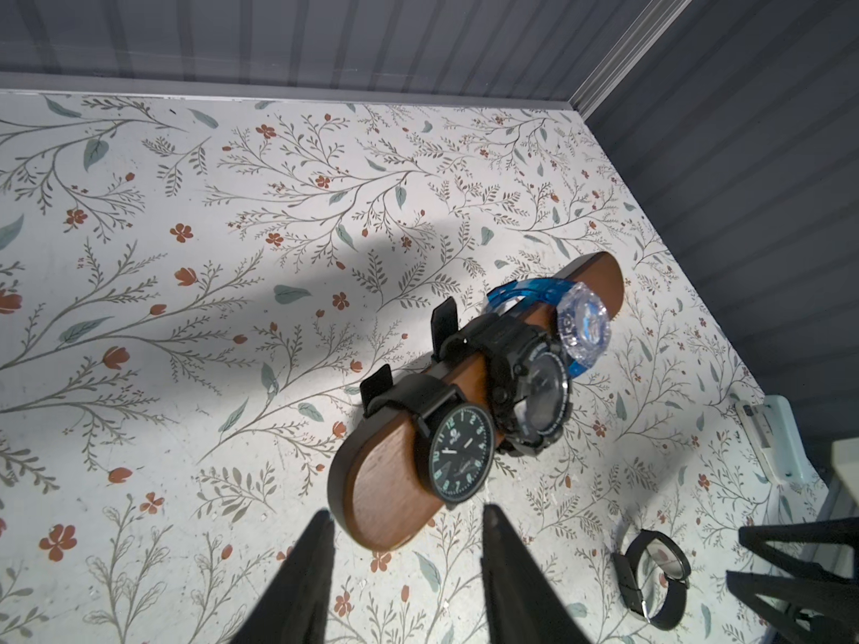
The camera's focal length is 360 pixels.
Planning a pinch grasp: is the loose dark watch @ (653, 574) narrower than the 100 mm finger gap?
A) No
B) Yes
B
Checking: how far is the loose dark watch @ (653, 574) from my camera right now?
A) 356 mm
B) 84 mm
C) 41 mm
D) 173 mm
A
